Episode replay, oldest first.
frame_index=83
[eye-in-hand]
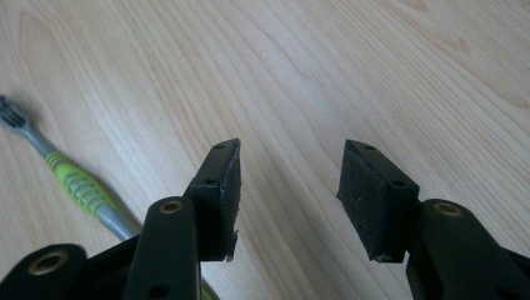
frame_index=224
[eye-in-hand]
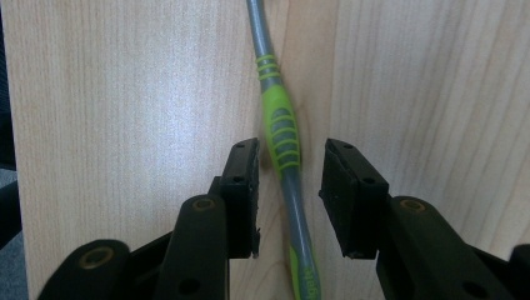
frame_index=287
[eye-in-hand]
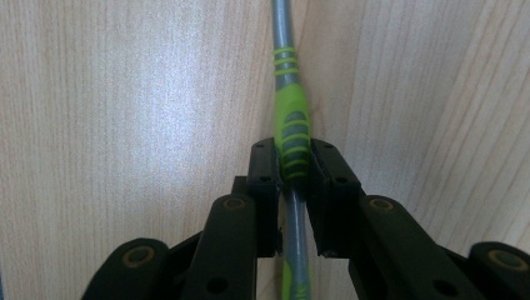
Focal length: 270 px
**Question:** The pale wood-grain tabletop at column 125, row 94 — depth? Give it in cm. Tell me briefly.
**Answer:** It's roughly 10.2cm from the lens.

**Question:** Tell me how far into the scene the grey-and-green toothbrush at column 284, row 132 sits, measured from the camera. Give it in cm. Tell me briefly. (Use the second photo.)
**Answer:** I'd estimate 10.8cm.

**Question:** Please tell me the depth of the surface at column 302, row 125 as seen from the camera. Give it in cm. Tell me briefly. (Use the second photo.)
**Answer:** It's about 11.9cm away.

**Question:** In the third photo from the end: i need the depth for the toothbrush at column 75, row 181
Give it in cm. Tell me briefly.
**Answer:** About 13.7cm.

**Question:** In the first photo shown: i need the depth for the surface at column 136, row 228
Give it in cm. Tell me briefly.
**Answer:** It's 14.2cm away.

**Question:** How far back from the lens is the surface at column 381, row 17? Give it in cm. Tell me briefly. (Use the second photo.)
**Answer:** About 10.9cm from the camera.

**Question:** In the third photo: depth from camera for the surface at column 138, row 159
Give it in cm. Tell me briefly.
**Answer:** Somewhere near 10.9cm.

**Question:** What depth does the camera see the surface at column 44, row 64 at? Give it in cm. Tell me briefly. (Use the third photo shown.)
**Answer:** It's roughly 9.9cm from the lens.

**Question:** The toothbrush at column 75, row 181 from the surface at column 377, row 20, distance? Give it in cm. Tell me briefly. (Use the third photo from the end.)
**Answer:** About 20.2cm.

